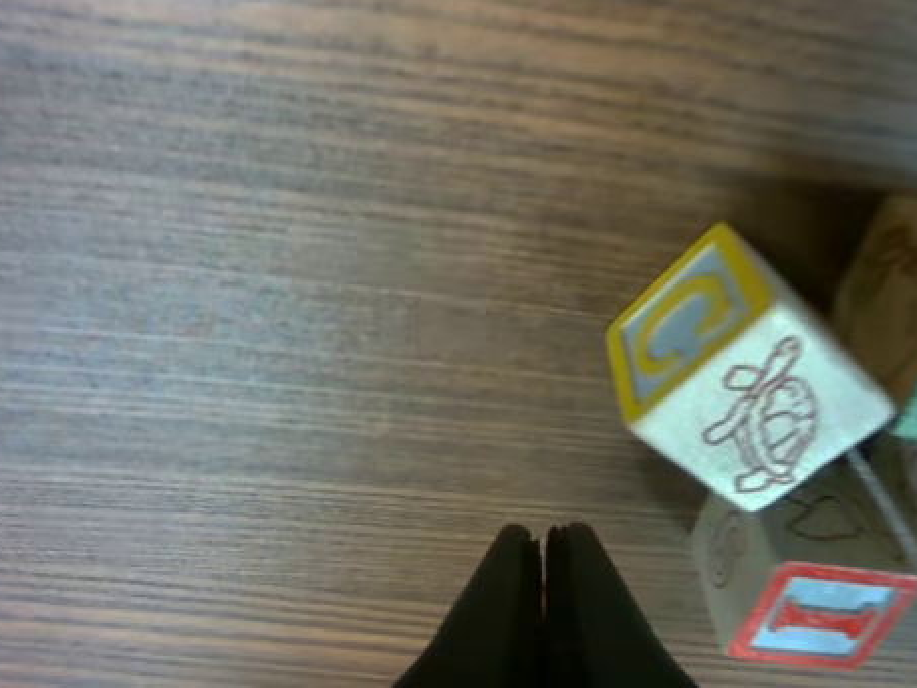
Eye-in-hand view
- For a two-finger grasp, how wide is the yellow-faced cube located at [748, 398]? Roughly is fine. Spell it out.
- Four centimetres.
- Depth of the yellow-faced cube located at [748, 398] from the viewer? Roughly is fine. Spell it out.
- Ten centimetres.
